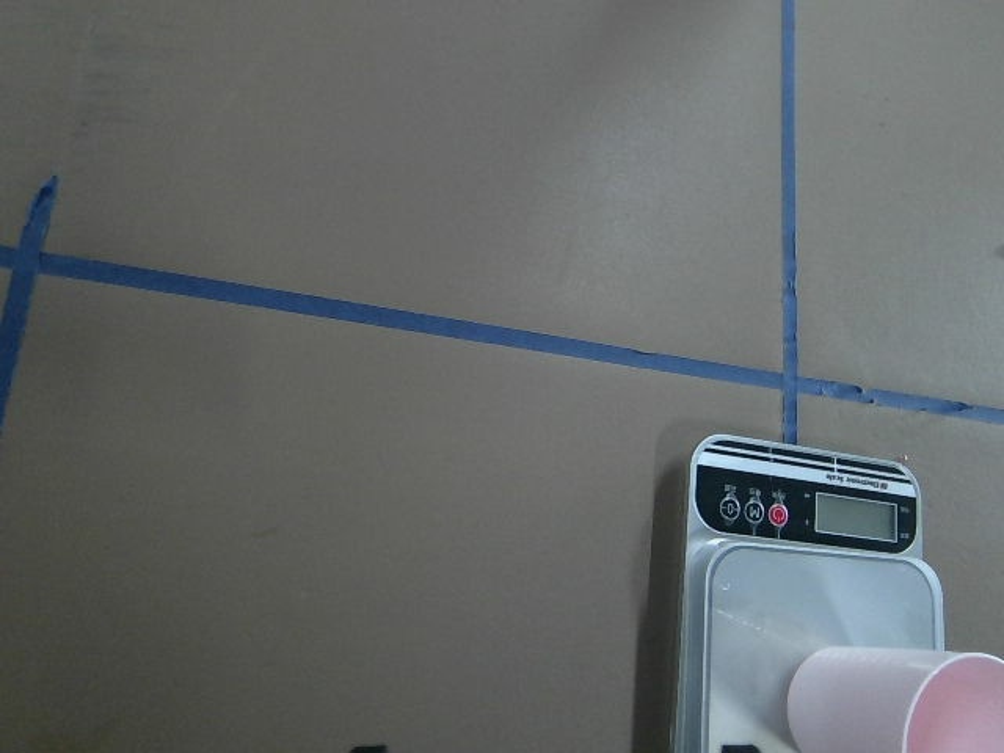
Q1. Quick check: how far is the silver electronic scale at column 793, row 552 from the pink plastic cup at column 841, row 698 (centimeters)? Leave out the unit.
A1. 7.6

